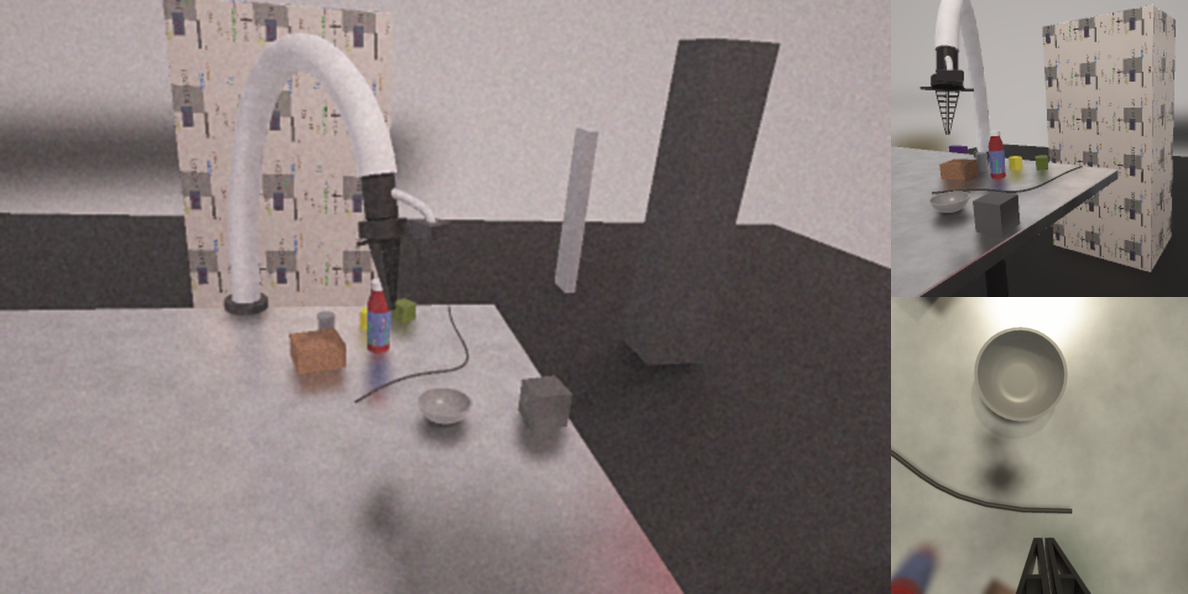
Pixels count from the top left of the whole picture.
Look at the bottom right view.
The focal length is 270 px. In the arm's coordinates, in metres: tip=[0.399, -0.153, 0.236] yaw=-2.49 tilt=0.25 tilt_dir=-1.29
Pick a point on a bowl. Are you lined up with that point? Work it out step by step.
Bowl: pixel (1020, 374)
Going straight down, the gripper lands at: (1017, 486)
Error right in the image ≈ 0.004 m
Error up in the image ≈ 0.111 m
Image right, in the arm's axes = (cos(yaw), sin(yaw)) = (cos(-2.49), sin(-2.49)) = (-0.795, -0.606)
Image up, in the arm's axes = (-sin(yaw), cos(yaw)) = (0.606, -0.795)
Move = error right × image right + error up × image up = 0.004 × (-0.795, -0.606) + 0.111 × (0.606, -0.795) = (0.064, -0.091) m
Target = tip + move = (0.399, -0.153) + (0.064, -0.091) = (0.463, -0.244) m
Length of the move = √(0.064² + (-0.091)²) = 0.111 m
Lined up (within 0.02 m)? 0.111 ≥ 0.02, so no
